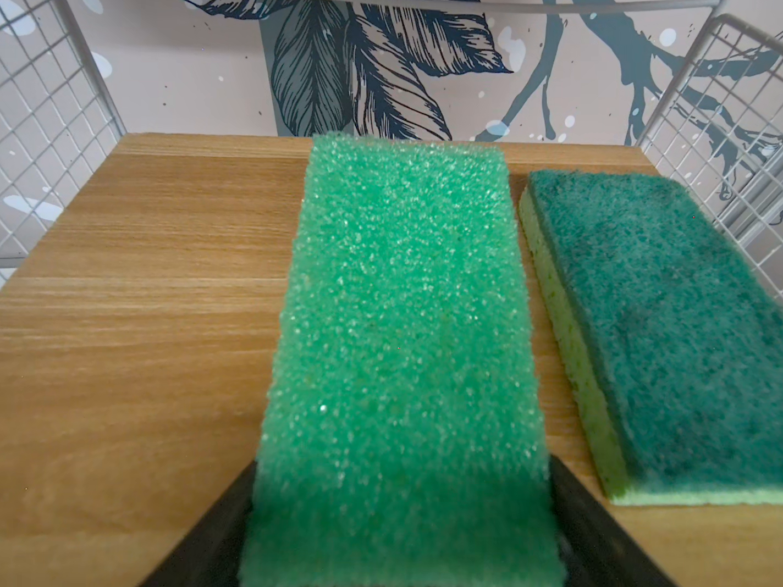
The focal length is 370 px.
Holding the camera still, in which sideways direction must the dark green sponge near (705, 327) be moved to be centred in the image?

Left

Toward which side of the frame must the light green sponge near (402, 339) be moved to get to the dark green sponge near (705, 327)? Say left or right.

Right

